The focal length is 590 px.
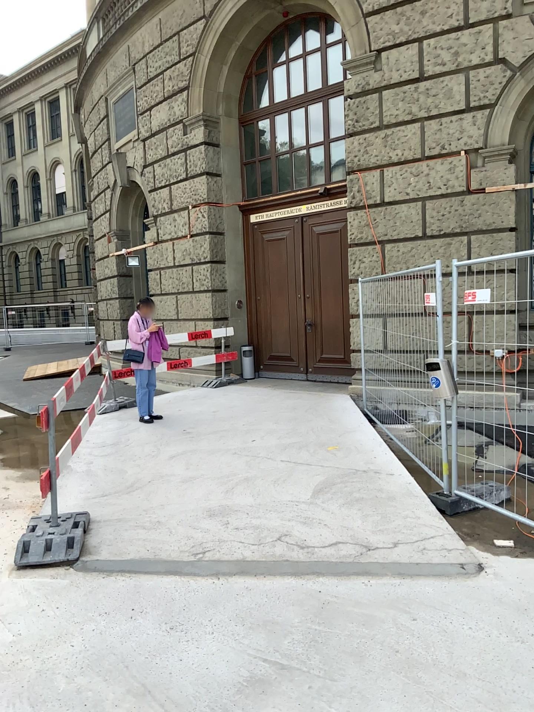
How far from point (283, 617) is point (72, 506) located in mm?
2336

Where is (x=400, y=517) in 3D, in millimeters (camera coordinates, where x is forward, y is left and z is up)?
(4355, -974, -1202)

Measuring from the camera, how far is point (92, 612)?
10.3 ft

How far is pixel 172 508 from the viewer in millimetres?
4609

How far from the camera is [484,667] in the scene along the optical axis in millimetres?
2584

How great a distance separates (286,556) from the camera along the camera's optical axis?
377 cm

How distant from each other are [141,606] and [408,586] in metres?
1.49

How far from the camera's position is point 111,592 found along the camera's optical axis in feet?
11.1

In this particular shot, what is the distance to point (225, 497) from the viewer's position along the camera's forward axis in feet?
15.9

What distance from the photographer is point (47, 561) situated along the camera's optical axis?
3721 millimetres

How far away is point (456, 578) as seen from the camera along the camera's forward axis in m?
3.45

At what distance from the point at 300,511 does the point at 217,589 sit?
126 cm

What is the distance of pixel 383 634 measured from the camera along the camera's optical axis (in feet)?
9.41

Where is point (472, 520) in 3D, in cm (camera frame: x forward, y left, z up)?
(443, -153, -124)

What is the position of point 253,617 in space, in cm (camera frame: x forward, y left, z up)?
(304, 8, -135)
